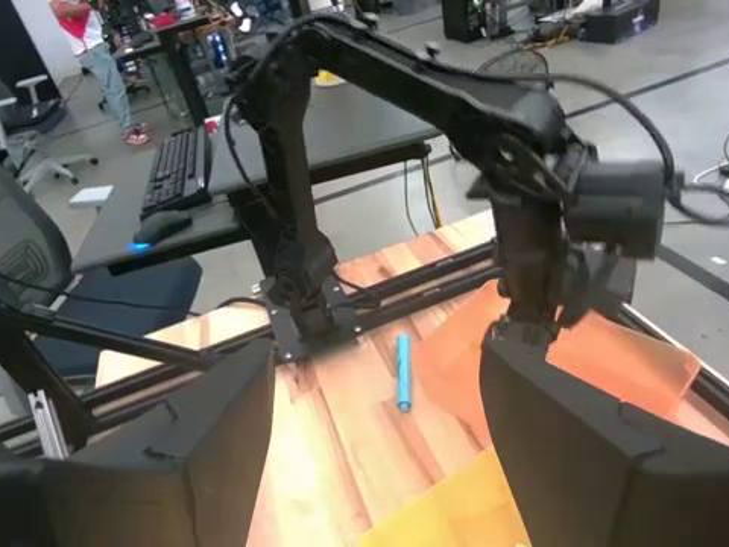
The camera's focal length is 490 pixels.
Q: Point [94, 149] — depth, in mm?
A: I'd say 4268 mm.
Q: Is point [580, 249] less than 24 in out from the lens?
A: Yes
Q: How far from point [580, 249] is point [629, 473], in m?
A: Roughly 0.43 m in a straight line.
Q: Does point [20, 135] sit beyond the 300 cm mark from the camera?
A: Yes
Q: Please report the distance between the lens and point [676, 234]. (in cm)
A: Maybe 211 cm.
